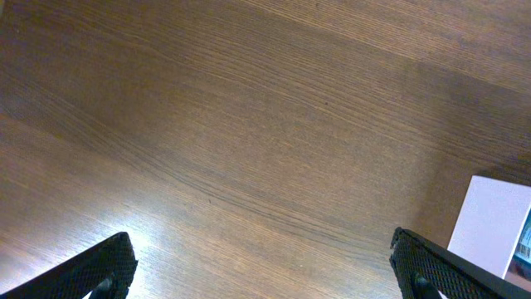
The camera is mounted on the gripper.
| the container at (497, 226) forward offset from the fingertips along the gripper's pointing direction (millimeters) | 144 |
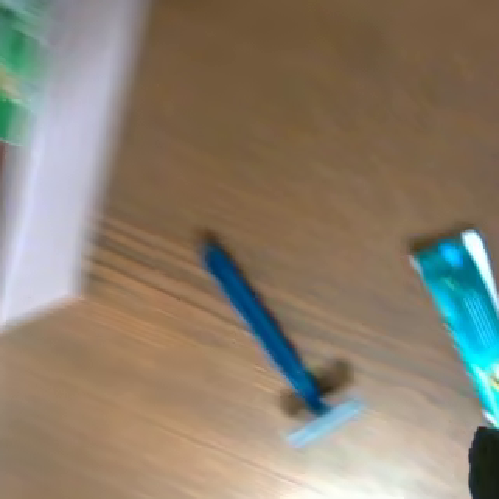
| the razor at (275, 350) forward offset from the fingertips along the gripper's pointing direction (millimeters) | 160 |
